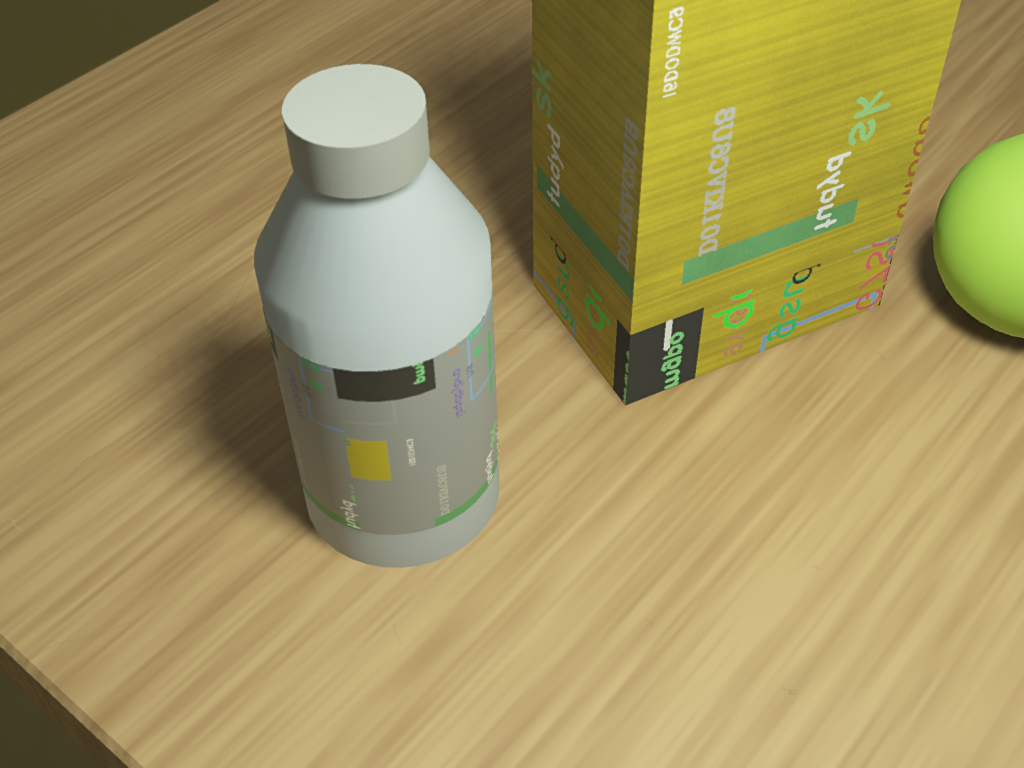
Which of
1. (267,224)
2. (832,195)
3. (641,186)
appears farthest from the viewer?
(832,195)

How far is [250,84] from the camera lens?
1.638ft

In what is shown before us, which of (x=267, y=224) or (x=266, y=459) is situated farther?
(x=266, y=459)

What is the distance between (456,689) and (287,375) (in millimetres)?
89

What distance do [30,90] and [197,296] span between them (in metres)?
1.85

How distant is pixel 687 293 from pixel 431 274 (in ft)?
0.34

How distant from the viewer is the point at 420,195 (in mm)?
274

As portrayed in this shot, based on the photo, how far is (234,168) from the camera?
1.518 feet

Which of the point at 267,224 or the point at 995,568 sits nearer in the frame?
the point at 267,224

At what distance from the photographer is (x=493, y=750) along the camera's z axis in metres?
0.31

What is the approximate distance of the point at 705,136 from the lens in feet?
1.04

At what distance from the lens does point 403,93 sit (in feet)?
0.88

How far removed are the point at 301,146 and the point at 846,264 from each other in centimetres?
18.9

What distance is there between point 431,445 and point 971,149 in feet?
0.86

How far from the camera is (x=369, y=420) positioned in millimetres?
298

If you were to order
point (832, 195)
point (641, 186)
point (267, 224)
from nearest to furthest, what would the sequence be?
point (267, 224) < point (641, 186) < point (832, 195)

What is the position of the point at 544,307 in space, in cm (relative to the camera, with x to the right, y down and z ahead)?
(1.0, -2.5, 41.0)

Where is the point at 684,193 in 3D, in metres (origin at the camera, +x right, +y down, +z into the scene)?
(0.044, -0.049, 0.329)

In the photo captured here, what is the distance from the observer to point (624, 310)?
35.6cm

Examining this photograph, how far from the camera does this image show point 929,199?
1.457 feet

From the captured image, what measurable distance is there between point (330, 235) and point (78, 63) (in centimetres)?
204.7

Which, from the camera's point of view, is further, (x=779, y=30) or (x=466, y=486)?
(x=466, y=486)

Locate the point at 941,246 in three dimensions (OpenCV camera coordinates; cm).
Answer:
(12.9, -4.1, 38.4)
